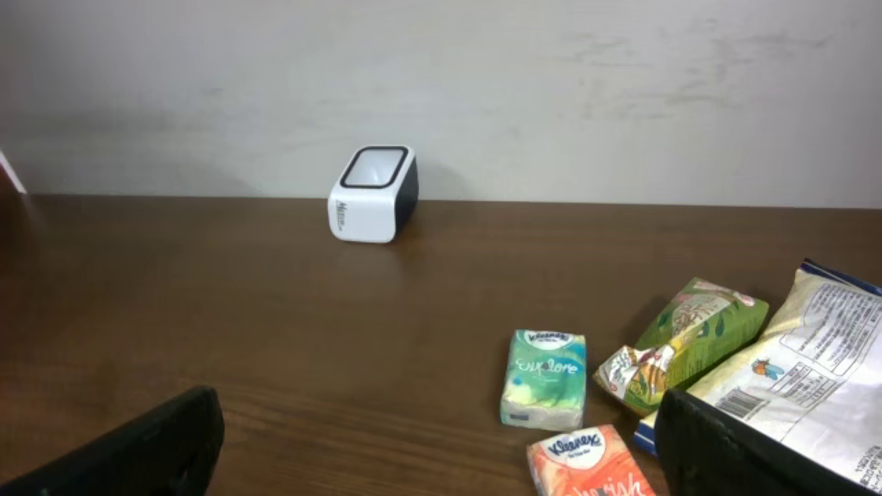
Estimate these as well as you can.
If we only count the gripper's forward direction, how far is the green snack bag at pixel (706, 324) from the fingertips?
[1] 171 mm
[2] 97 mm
1
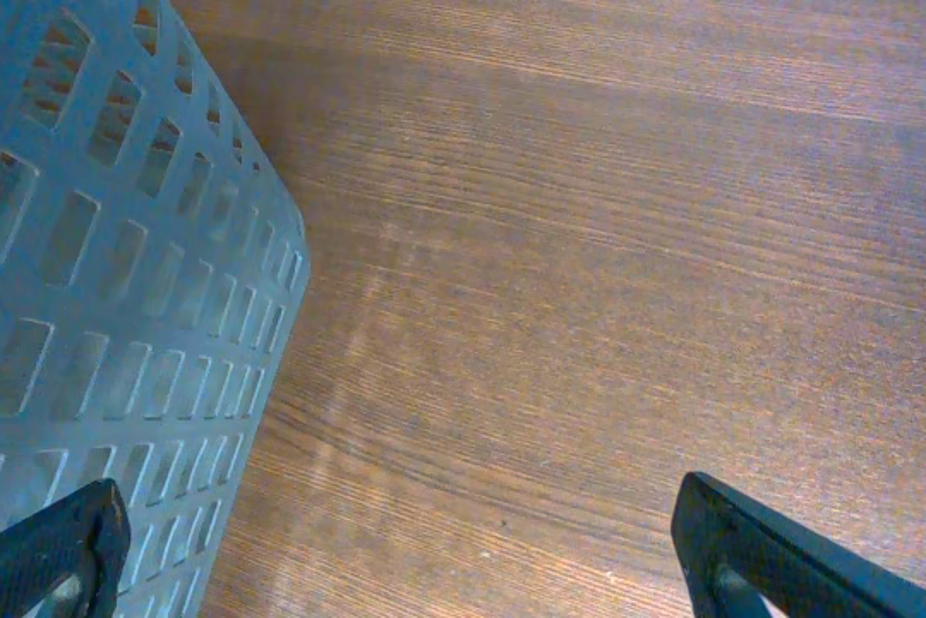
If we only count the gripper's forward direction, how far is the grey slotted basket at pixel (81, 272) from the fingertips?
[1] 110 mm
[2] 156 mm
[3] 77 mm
3
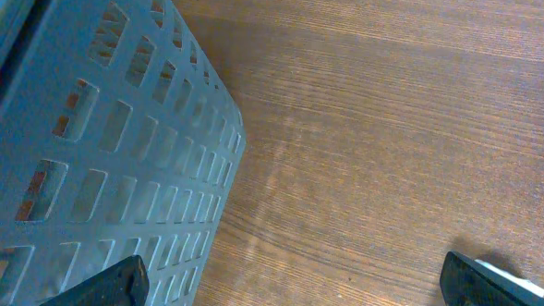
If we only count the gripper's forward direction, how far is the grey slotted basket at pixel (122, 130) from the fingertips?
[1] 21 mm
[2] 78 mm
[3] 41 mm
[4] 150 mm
2
